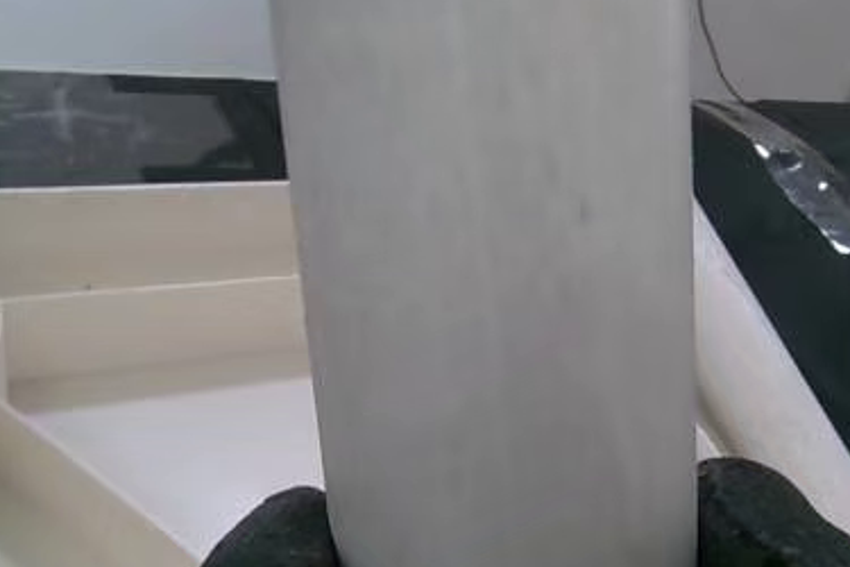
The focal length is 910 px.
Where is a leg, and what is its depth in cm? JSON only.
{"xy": [493, 332], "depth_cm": 7.2}
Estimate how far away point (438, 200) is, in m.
0.07
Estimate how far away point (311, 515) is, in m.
0.09
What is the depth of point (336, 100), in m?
0.07
